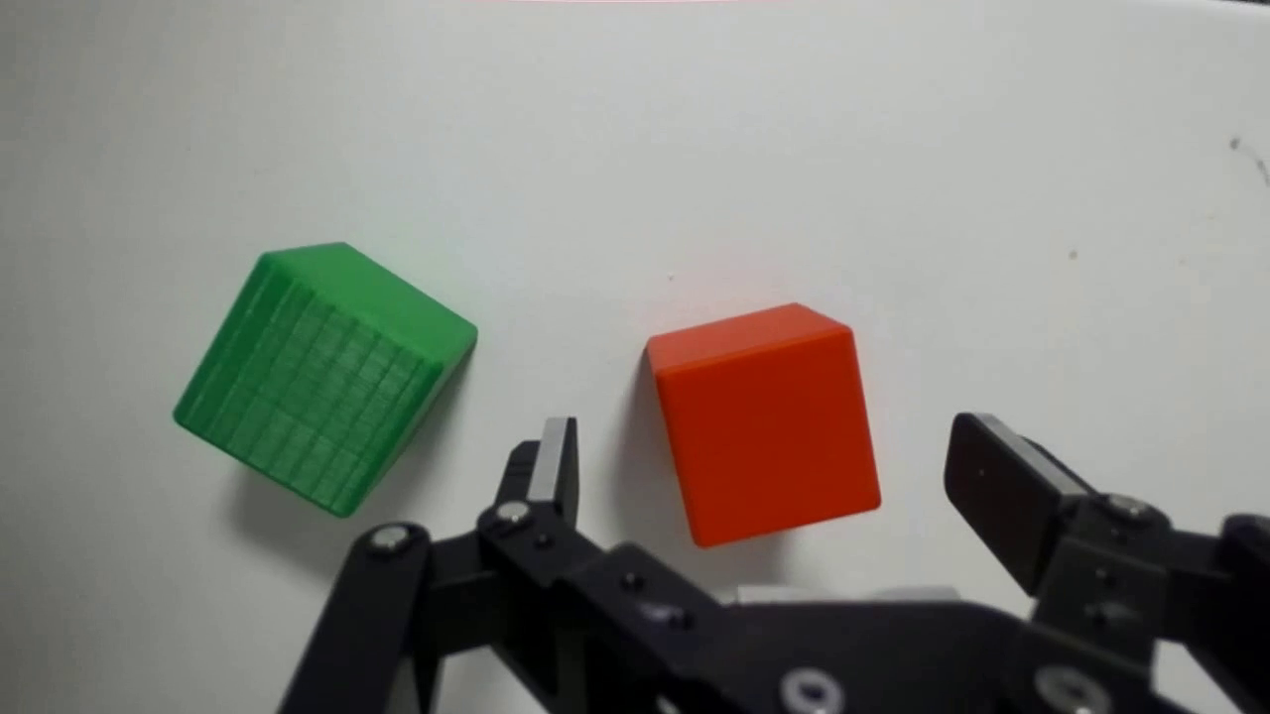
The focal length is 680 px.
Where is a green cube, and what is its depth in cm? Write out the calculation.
Location: (323, 382)
Opposite edges: (227, 314), (417, 426)
Size in pixels = √((417 − 227)² + (426 − 314)²) = 221 px
Physical size ≈ 5.0 cm
Depth = focal length × physical size ÷ size in pixels = 680 × 5.0 ÷ 221 = 15.4 cm
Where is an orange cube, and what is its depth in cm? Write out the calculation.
Location: (775, 442)
Opposite edges: (668, 445), (864, 398)
Size in pixels = √((864 − 668)² + (445 − 398)²) = 202 px
Physical size ≈ 4.9 cm
Depth = focal length × physical size ÷ size in pixels = 680 × 4.9 ÷ 202 = 16.5 cm
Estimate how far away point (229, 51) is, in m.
0.19
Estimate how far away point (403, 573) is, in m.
0.10
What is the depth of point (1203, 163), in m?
0.21
